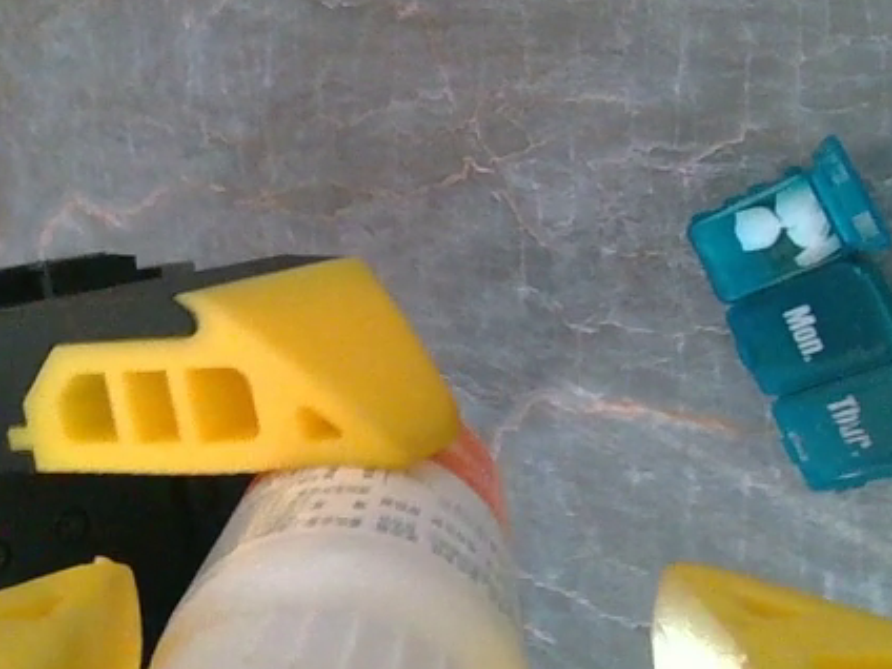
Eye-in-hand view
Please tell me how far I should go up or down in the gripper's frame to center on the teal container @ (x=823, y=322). 1.2 inches down
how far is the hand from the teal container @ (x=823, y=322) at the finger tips roughly 6.9 inches
